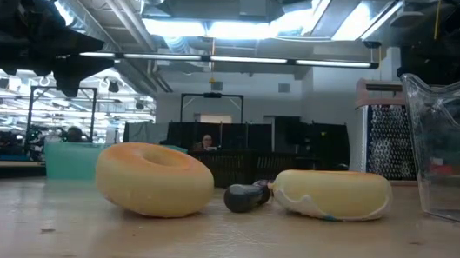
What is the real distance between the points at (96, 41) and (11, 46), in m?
0.108
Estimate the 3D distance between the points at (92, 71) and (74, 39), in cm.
5.8
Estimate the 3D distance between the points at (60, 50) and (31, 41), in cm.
3.9
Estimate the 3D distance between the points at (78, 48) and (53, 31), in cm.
4.1
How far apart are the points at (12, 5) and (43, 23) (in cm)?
4.1
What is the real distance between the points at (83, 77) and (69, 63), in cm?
3.1
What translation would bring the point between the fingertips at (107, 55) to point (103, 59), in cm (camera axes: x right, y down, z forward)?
-1.4, 0.1, 1.9
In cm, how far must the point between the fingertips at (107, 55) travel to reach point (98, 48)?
2.5
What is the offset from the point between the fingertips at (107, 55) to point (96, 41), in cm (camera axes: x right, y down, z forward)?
-0.4, -1.3, -2.3
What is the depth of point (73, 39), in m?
0.385
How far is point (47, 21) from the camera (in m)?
0.373
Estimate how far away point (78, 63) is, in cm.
43.7
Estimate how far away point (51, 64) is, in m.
0.423
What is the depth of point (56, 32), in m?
0.385
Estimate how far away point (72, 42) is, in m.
0.383
